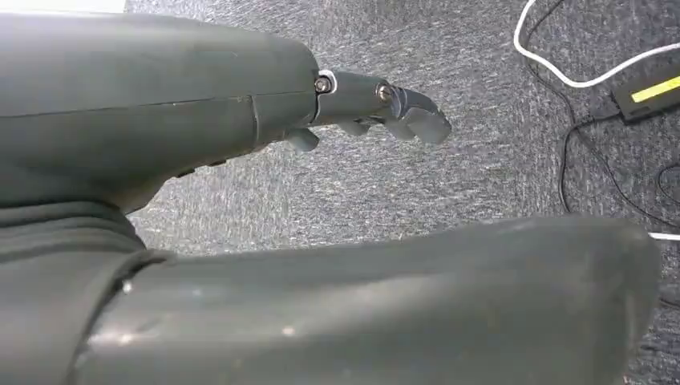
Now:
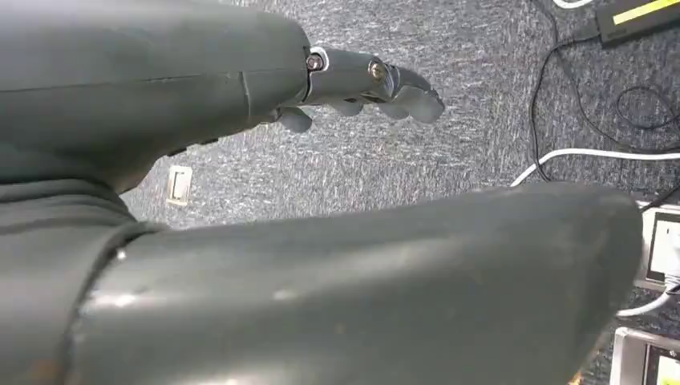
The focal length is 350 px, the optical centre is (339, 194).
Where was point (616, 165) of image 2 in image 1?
[671, 248]
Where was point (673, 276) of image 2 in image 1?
out of view
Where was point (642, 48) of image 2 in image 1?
[669, 123]
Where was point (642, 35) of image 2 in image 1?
[666, 111]
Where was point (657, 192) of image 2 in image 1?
out of view
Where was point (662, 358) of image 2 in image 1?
out of view
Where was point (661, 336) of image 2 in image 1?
out of view
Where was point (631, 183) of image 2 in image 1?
out of view
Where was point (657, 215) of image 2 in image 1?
out of view
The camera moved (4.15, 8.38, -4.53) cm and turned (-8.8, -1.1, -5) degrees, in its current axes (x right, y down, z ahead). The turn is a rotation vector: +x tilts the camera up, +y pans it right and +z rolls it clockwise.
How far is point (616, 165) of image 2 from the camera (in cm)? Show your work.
In image 1: (671, 248)
Lens distortion: small
Without the rotation = (671, 248) rotated by (8.8, 1.1, 5) degrees = (674, 223)
Shift in x = 674 − 616 = 58 px
Pixels from centre = 674 − 339 = 335 px
Depth = (focal length × move right − pixels from centre × move ahead) ÷ shift = (350 × 4.15 − 335 × (-4.53)) ÷ 58 = (1452.5 − (-1517.55)) ÷ 58 = 2970.05 ÷ 58 = 51.2 cm
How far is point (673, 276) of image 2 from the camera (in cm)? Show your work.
In image 1: out of view, so can't triangulate
Estimated depth ≈ 46.7 cm
